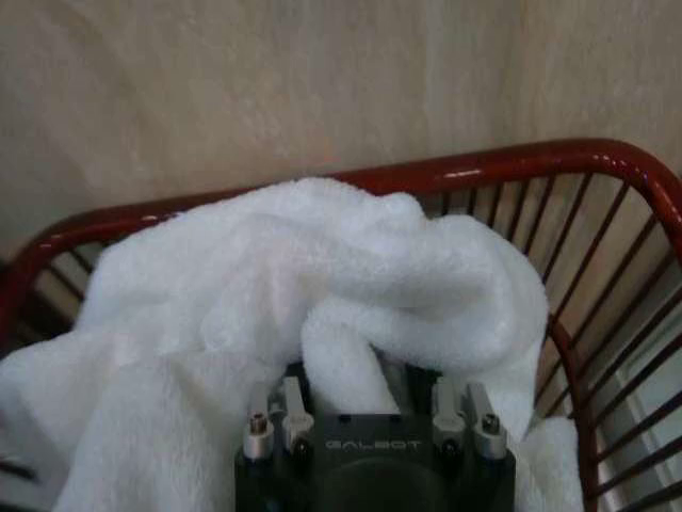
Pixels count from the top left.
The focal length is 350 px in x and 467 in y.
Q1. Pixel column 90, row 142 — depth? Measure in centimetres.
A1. Around 19.1 cm.

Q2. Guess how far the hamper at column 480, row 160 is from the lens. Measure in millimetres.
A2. Maybe 203 mm.

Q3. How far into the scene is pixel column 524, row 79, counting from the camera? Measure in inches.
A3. Close to 7.2 in.

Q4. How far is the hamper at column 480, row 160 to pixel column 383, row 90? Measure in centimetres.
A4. They're about 6.7 cm apart.

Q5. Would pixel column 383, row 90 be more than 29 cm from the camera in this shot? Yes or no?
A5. no

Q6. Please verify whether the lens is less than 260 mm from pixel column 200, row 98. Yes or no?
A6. yes

